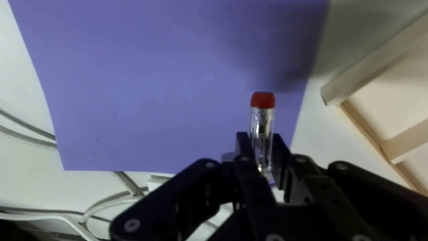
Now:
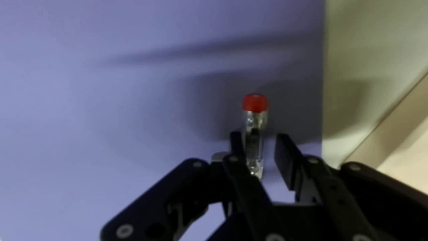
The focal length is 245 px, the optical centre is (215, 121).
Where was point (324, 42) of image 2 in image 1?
out of view
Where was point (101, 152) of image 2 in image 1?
[127, 27]
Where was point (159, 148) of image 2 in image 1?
[175, 34]
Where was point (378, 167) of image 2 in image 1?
[351, 96]
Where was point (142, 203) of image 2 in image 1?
on the gripper
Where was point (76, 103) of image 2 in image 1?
out of view
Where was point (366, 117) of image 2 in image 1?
[355, 48]
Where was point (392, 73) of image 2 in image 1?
[390, 10]
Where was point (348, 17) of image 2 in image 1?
out of view
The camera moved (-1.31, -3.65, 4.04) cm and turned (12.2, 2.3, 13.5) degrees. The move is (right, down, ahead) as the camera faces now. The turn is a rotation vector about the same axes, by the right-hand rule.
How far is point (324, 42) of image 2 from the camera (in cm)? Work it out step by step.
Same point in image 1: out of view, so can't triangulate
Estimated depth: about 15.2 cm
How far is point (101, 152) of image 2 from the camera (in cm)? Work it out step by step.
Same point in image 1: (127, 27)
Lens distortion: small
With the camera's turn undone = (127, 27) rotated by (-12.2, -2.3, -13.5) degrees = (107, 105)
Disparity in y = 105 - 152 = -47 px
Pixels from centre = 105 - 121 = -16 px
Depth = (focal length * move down - pixels from centre * move ahead) / disparity = (245 * (-3.65) - (-16) * 4.04) / (-47) = (-894.25 - (-64.64)) / (-47) = -829.61 / (-47) = 17.7 cm
